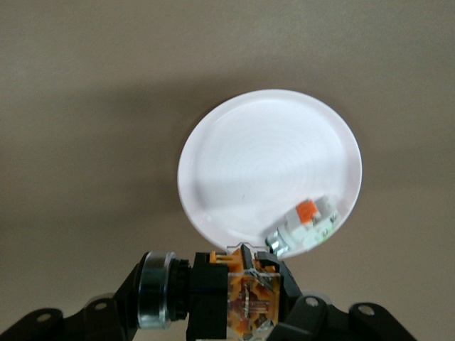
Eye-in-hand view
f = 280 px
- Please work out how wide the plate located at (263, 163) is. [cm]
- 18.6 centimetres, roughly.
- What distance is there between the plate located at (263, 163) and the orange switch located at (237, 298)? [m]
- Around 0.178 metres, point to point.
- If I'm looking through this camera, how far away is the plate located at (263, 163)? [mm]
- It's 288 millimetres away.
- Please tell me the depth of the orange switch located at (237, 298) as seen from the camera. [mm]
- Its depth is about 125 millimetres.
